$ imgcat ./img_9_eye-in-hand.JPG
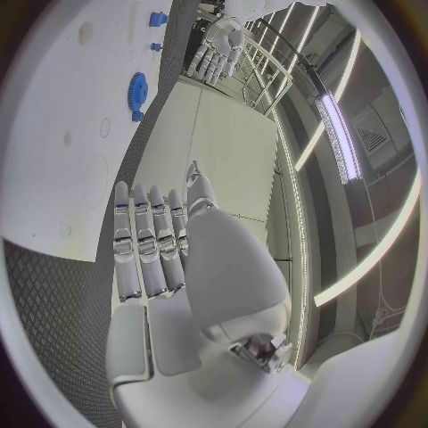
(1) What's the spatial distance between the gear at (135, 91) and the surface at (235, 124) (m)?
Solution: 0.977 m
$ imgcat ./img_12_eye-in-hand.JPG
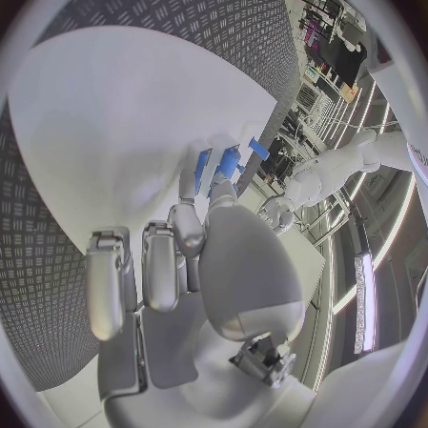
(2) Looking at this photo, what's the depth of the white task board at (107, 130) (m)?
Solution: 0.047 m
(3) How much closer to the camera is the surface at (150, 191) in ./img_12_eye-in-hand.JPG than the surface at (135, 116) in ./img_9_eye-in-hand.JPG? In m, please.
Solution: 0.090 m
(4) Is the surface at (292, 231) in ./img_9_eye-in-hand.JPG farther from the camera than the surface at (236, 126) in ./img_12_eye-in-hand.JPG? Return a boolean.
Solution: true
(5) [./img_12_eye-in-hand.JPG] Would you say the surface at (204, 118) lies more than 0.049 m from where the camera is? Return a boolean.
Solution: true
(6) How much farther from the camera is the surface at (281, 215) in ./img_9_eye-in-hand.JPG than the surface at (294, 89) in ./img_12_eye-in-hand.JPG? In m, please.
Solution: 1.506 m
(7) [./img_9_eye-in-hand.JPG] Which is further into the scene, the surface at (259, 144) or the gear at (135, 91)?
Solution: the surface at (259, 144)
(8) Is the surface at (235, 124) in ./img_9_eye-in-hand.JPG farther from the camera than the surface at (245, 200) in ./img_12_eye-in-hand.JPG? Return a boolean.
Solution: false
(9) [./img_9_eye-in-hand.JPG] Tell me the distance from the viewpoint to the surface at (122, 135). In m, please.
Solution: 0.176 m
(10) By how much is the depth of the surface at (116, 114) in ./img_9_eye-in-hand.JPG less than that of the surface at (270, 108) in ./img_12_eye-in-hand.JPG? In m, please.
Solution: 0.104 m
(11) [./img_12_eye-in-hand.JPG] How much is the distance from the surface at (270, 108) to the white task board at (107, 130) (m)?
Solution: 0.309 m
